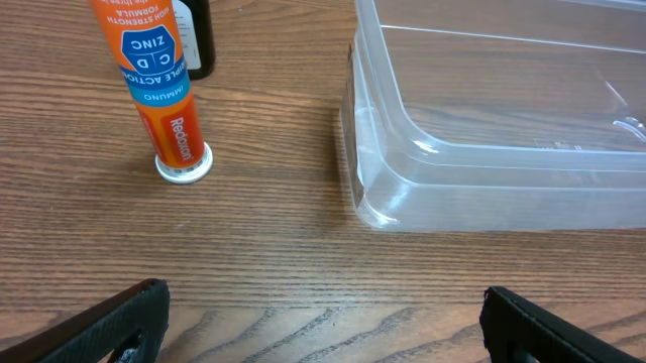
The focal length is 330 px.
the surface at (235, 199) ↔ the surface at (243, 204) distance (mm) ... 6
depth to the surface at (461, 184) (mm) ... 153
distance camera to the surface at (28, 290) (mm) ... 162
the surface at (199, 57) depth (from camera) (mm) ... 235
the surface at (199, 57) distance from the surface at (28, 290) (mm) ... 172
